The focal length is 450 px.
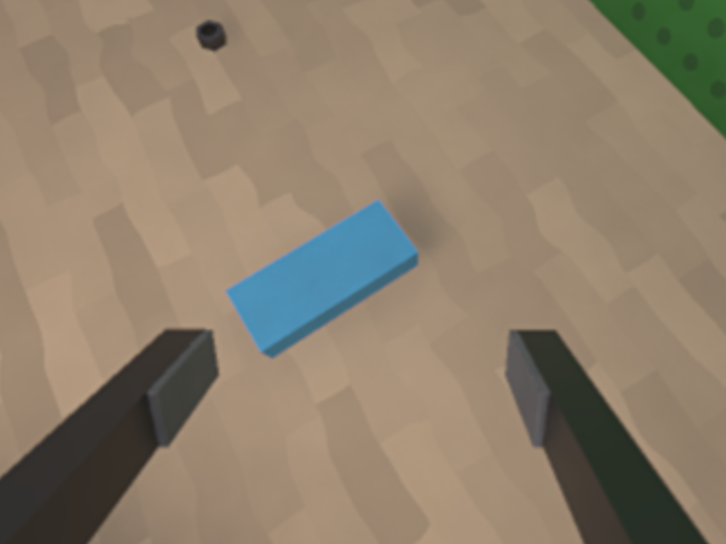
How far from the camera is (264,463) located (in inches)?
8.35

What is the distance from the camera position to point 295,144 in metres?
0.272

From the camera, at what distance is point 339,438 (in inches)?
8.35

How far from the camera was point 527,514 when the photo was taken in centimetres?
19.2

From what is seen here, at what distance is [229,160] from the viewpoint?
10.74 inches

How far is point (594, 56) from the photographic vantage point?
0.275 meters
